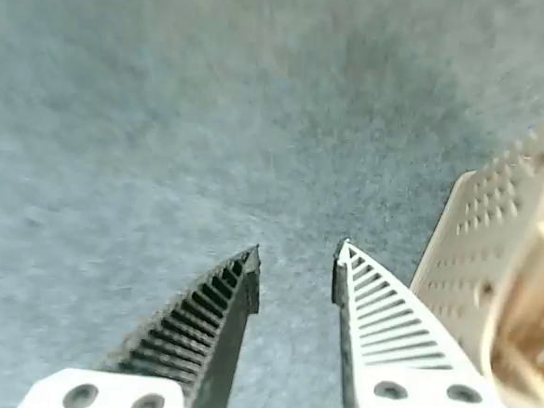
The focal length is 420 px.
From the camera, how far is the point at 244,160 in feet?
1.085

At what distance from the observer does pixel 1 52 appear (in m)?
0.353

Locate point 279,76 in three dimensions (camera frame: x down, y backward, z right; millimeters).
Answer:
(-103, -339, 6)

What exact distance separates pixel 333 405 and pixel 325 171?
169 millimetres

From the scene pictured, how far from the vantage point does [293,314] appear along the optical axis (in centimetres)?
31.2

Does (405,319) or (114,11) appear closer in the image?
(405,319)

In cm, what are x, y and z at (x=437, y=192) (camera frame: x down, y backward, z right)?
(-0.9, -32.0, 12.5)

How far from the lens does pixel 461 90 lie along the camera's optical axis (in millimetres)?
330

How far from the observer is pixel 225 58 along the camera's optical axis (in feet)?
1.126

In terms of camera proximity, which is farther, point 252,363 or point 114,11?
point 114,11

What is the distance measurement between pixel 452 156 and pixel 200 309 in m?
0.278

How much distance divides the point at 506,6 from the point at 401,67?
99 mm

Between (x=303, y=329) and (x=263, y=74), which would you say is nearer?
(x=303, y=329)

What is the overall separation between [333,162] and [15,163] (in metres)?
0.255

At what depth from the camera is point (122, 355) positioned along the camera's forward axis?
3.30 inches

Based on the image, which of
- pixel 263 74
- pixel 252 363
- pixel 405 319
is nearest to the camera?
pixel 405 319

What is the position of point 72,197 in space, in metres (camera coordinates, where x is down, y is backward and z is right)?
(-0.006, -0.333, -0.158)

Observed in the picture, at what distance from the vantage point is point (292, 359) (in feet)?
1.006

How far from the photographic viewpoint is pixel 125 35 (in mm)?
350

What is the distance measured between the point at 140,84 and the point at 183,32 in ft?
0.185

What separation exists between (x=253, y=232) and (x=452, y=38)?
0.220 meters

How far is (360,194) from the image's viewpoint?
0.322 meters

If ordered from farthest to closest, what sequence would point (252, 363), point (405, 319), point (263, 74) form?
point (263, 74), point (252, 363), point (405, 319)
